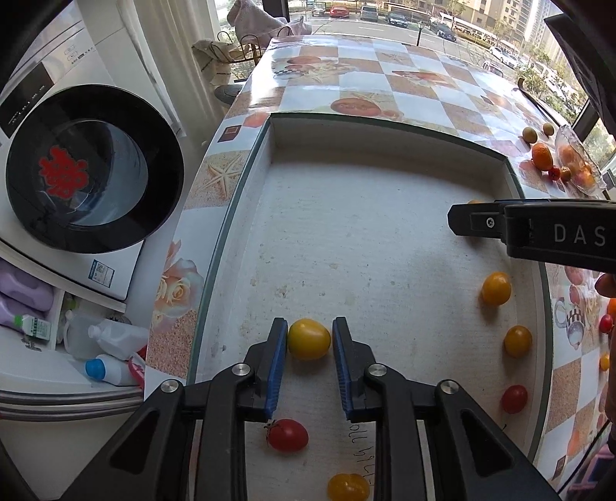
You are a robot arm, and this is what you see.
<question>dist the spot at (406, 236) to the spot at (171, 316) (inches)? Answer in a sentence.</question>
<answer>The 3D distance between the spot at (406, 236) and the spot at (171, 316) comes to 6.7 inches.</answer>
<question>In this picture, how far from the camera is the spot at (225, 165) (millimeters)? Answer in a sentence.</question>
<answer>Along the camera's viewing axis, the spot at (225, 165) is 188 millimeters out.</answer>
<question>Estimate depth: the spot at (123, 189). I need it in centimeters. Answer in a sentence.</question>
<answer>The distance from the camera to the spot at (123, 189) is 49.7 centimeters.</answer>
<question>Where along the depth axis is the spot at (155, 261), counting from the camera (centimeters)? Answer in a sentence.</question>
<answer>Measured from the camera, the spot at (155, 261) is 76.5 centimeters away.</answer>
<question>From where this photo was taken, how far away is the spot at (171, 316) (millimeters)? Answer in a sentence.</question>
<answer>From the lens, the spot at (171, 316) is about 142 millimeters away.</answer>
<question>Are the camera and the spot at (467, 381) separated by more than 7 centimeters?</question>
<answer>Yes.</answer>
